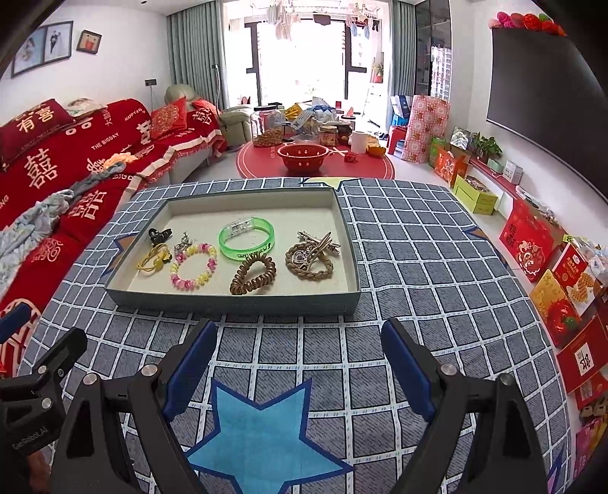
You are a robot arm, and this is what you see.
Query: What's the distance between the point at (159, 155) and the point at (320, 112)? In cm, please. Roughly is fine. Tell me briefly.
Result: 103 centimetres
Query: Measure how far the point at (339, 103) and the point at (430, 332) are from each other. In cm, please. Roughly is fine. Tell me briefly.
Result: Around 172 centimetres, point to point.
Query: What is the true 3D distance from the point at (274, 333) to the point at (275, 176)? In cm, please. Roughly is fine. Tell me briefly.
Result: Roughly 67 centimetres in a straight line.
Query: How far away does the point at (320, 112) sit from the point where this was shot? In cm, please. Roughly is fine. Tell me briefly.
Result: It's 111 centimetres away.
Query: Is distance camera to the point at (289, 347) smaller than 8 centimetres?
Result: no
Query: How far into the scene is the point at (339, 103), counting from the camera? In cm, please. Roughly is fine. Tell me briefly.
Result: The point at (339, 103) sits about 141 centimetres away.
